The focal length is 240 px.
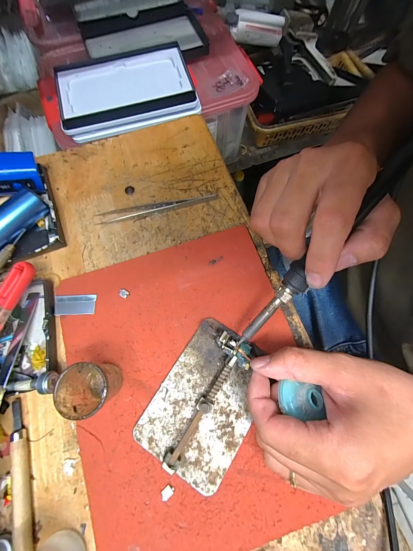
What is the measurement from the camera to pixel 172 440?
0.640 ft

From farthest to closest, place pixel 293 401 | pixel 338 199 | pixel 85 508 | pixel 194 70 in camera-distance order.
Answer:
1. pixel 194 70
2. pixel 85 508
3. pixel 293 401
4. pixel 338 199

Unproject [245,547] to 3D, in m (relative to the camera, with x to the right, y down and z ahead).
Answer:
(0.029, 0.204, 0.179)

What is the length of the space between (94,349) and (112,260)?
0.089 m

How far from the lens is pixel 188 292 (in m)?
0.235

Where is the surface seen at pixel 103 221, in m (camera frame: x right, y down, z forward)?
(-0.114, -0.060, 0.264)

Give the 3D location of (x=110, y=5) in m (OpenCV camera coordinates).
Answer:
(-0.157, -0.439, 0.388)

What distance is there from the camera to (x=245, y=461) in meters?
0.194

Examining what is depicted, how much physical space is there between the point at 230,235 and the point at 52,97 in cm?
34.1

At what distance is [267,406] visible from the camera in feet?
0.536

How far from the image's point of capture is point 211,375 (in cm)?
21.1

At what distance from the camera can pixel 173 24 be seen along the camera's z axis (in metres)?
0.382

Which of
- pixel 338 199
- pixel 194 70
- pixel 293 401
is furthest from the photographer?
pixel 194 70

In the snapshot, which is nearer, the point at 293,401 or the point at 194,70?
the point at 293,401

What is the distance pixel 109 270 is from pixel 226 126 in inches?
12.76

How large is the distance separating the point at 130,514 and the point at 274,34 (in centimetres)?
68.7

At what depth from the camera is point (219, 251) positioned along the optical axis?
24.8cm

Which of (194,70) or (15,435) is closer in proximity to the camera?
(15,435)

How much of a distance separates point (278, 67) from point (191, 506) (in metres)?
0.661

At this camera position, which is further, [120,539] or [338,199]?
[120,539]

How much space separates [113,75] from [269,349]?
40.1 cm

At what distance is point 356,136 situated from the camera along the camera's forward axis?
0.235 m

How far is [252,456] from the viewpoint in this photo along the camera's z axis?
0.195m
